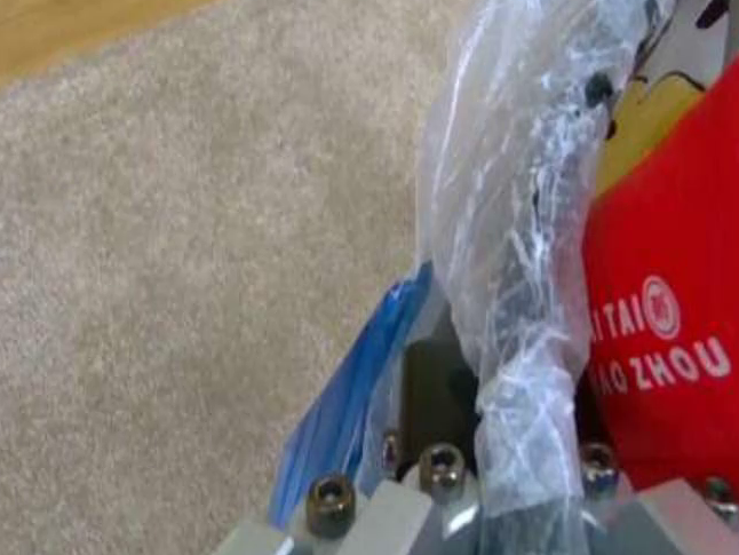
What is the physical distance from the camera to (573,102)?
102mm

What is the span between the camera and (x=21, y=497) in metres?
0.40

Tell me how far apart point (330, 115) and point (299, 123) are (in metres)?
0.04

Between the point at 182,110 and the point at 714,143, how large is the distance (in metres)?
0.56

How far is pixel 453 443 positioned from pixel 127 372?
403mm

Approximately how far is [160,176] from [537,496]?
0.51 metres

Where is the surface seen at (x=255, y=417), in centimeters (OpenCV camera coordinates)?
(-9.1, 8.6, 46.5)

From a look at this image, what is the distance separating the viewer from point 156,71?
0.59 meters

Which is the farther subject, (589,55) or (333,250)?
(333,250)

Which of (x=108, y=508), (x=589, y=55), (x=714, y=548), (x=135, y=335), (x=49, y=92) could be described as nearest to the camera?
(x=714, y=548)

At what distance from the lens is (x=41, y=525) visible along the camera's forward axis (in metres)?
0.40

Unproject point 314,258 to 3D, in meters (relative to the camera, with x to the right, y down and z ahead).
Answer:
(-0.051, -0.013, 0.546)

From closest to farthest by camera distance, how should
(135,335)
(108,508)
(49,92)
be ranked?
(108,508)
(135,335)
(49,92)

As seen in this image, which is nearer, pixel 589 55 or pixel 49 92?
pixel 589 55

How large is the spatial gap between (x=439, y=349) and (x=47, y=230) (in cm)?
46.2

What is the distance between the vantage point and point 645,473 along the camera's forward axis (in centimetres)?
10.5

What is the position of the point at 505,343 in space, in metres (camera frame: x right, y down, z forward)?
(0.025, 0.009, 0.101)

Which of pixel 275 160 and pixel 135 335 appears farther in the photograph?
pixel 275 160

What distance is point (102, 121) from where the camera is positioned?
548mm

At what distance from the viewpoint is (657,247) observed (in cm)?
8.8

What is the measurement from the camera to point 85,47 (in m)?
0.57

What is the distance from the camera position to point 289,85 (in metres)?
0.63

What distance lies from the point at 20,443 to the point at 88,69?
28.1cm
